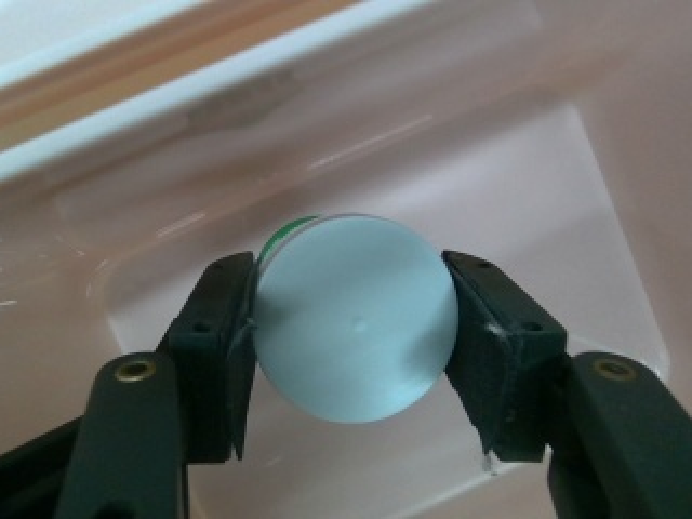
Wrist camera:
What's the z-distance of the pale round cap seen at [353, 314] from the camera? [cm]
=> Around 9.0 centimeters
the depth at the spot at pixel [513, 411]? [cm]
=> Around 7.8 centimeters
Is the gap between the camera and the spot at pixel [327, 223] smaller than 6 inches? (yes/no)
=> Yes
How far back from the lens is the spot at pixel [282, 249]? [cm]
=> Around 8.9 centimeters
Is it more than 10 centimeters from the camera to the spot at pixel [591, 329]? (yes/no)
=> Yes
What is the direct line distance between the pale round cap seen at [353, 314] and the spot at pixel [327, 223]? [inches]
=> Around 0.7 inches
